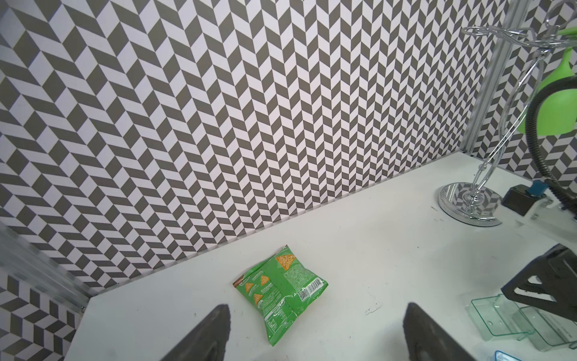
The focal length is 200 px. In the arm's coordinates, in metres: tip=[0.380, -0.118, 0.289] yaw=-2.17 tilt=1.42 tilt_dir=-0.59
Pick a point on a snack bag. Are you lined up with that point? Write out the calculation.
Snack bag: at (281, 290)
Where the gripper would land, going straight down: below the picture
Error right in the picture ≈ -0.069 m
Error up in the picture ≈ 0.152 m
Picture right, in the arm's axes = (cos(yaw), sin(yaw)) = (cos(-2.17), sin(-2.17)) = (-0.564, -0.826)
Picture up, in the arm's axes = (-sin(yaw), cos(yaw)) = (0.826, -0.564)
Move = error right × picture right + error up × picture up = -0.069 × (-0.564, -0.826) + 0.152 × (0.826, -0.564) = (0.164, -0.029) m
Target = tip + move = (0.380, -0.118) + (0.164, -0.029) = (0.544, -0.147) m
Length of the move = √(0.164² + (-0.029)²) = 0.167 m
Lined up (within 0.02 m)? 0.167 ≥ 0.02, so no
